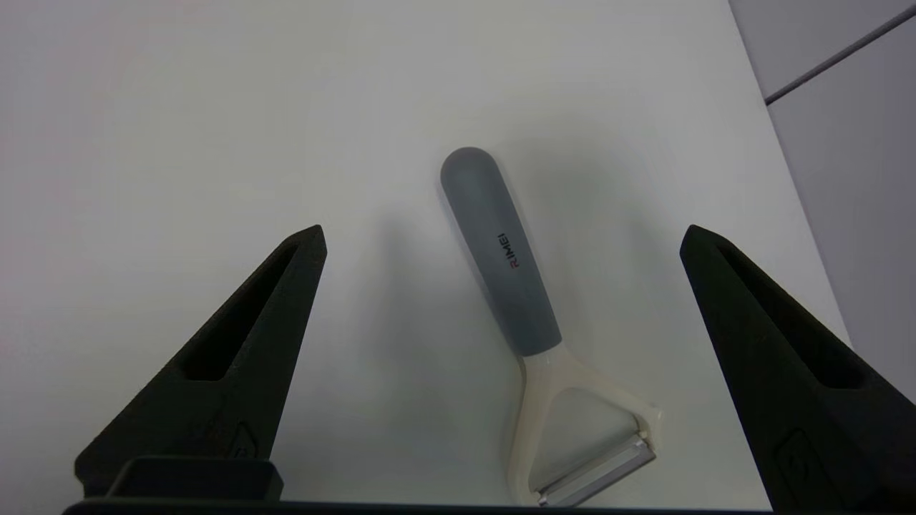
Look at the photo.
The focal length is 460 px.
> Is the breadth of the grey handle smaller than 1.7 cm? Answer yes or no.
no
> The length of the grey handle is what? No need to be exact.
~11 cm
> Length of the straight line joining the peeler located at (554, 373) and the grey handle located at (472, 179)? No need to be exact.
~11 cm
